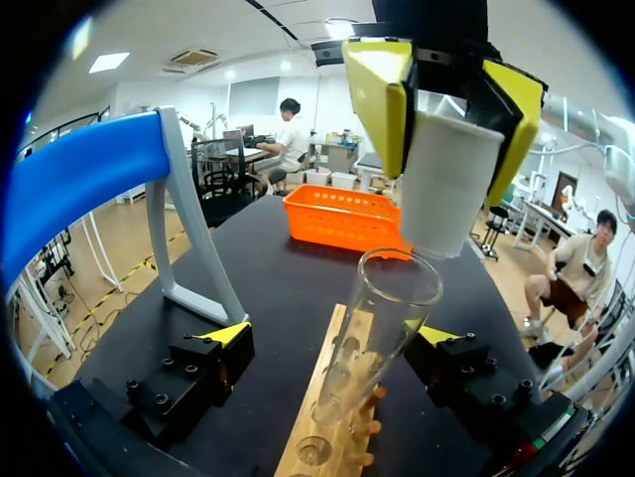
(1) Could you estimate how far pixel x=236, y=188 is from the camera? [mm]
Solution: Somewhere near 1532mm.
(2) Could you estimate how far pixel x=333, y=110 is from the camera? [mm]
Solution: Somewhere near 4261mm.
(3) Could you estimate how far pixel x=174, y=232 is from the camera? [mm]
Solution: Somewhere near 1889mm.
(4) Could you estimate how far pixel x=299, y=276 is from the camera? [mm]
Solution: Somewhere near 357mm.
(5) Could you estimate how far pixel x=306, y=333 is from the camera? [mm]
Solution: Somewhere near 261mm.
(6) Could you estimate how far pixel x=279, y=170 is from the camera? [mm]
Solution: Somewhere near 2021mm.
